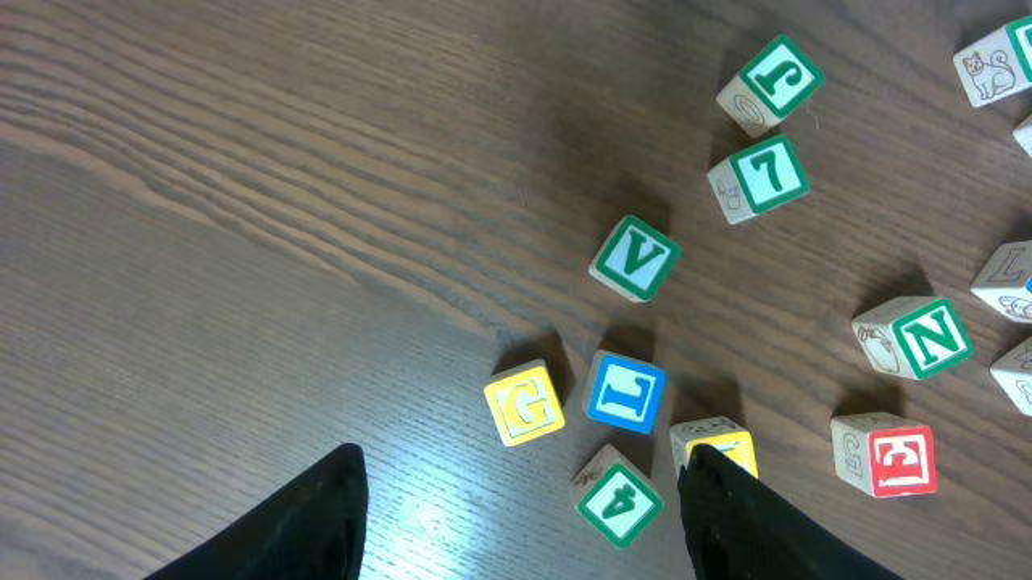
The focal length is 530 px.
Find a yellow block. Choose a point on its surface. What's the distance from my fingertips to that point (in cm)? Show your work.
Where the fingertips would meet: at (514, 476), depth ≈ 9.5 cm
Yellow block: at (524, 405), depth ≈ 23.9 cm
Ahead = object depth - fingertip depth = 23.9 - 9.5 = 14.4 cm
Right of the fingertips ≈ 0.3 cm
Down from the fingertips ≈ 1.8 cm
Straight-line distance = √(ahead² + right² + down²) = √(14.4² + 0.3² + 1.8²) = 14.5 cm
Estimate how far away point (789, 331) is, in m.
0.267
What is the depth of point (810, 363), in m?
0.267
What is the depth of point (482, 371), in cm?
27.0
